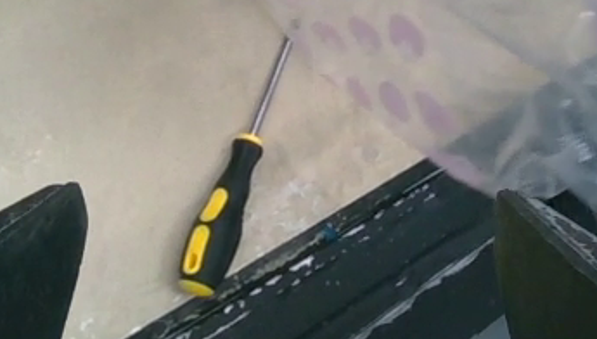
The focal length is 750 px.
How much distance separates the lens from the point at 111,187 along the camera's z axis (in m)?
0.45

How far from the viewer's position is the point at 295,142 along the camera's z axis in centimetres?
51.2

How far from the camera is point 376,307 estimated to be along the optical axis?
51.8 centimetres

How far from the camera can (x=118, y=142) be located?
0.46 m

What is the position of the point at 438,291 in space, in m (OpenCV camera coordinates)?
(0.100, 0.085, 0.541)

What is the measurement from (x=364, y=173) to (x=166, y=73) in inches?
6.17

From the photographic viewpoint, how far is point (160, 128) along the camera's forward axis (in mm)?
469

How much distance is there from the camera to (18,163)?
1.407 ft

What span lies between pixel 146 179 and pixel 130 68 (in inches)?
2.74

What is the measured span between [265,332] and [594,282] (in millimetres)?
398

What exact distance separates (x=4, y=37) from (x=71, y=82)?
46 mm

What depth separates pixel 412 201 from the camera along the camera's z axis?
546 mm

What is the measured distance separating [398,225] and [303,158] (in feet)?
0.28

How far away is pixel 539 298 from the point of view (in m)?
0.12

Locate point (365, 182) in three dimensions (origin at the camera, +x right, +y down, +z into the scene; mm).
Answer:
(48, 8, 534)

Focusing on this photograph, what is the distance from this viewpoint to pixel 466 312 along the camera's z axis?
55.0 centimetres

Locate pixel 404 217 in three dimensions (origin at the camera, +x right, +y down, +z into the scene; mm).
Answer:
(76, 33, 540)
